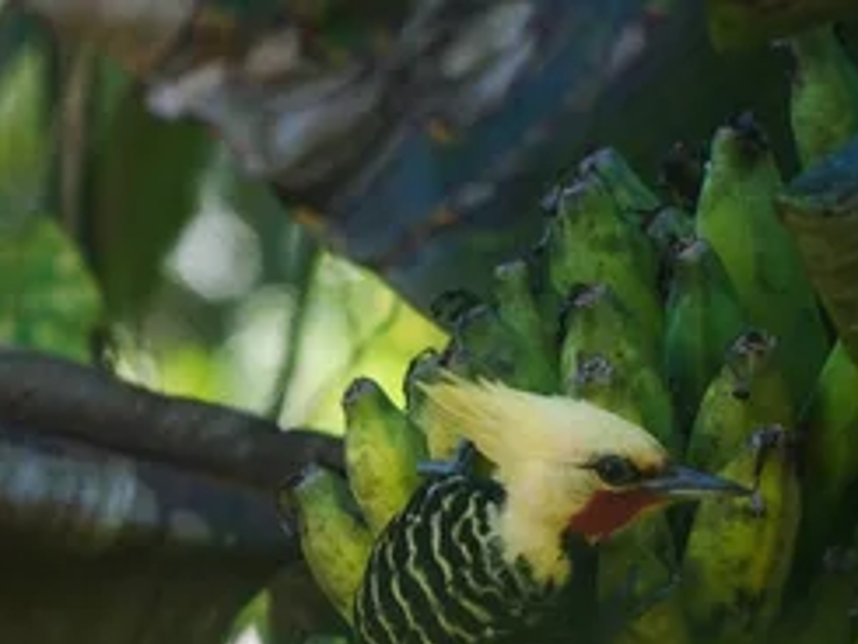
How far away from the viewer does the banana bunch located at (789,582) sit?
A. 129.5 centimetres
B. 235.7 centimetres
A
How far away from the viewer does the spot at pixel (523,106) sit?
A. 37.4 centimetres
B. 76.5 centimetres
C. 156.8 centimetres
C
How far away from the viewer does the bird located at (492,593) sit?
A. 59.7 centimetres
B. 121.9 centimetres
B
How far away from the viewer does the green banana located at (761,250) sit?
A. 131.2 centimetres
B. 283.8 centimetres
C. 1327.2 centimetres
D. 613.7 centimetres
A
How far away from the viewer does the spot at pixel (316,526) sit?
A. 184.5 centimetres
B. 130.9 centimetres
B
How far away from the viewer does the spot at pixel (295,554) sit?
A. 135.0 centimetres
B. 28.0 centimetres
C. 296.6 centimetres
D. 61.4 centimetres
A
